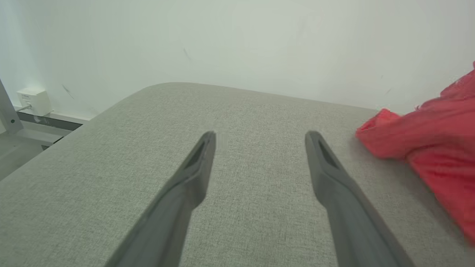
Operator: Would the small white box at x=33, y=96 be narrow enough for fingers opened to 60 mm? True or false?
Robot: false
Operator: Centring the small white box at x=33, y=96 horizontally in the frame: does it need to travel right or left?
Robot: right
